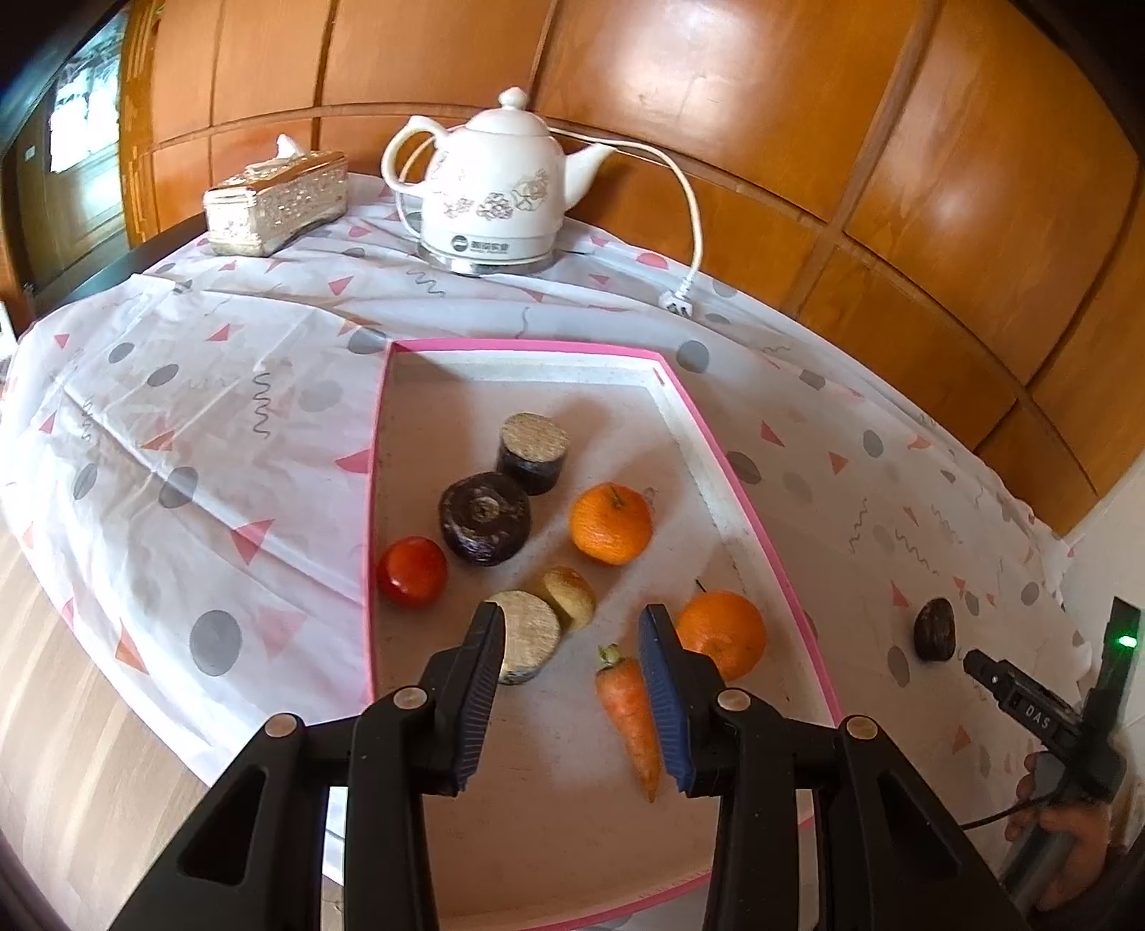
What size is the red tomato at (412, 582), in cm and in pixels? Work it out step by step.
True size ~ 2.9 cm
Opposite edges: (412, 536), (412, 609)
Apparent size = 609 - 536 = 73 px
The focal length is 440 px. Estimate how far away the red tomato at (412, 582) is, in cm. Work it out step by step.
Distance from the camera = focal length * true size / apparent size = 440 * 2.9 / 73 = 17.5 cm
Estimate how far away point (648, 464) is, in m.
0.262
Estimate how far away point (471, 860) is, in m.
0.118
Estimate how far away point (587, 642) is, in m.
0.185
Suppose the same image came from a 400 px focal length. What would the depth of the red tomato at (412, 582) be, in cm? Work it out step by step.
Distance from the camera = focal length * true size / apparent size = 400 * 2.9 / 73 = 15.9 cm
